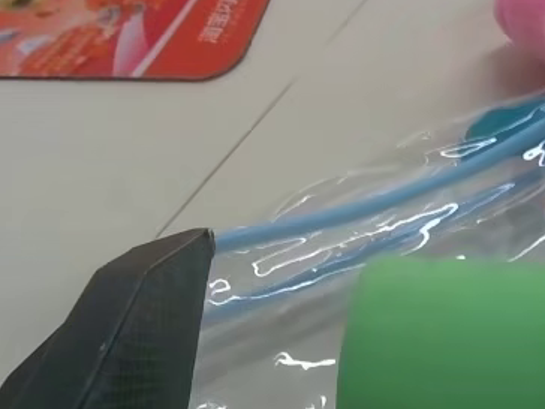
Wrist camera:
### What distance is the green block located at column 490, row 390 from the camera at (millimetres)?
About 86 millimetres.

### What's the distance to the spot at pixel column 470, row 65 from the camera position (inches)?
That's 9.2 inches.

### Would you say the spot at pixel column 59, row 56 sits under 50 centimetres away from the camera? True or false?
True

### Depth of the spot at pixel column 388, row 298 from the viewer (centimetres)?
9.9 centimetres.

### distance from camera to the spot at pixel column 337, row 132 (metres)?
Somewhere near 0.233 metres.

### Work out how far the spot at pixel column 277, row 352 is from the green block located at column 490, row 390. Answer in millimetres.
Somewhere around 99 millimetres.

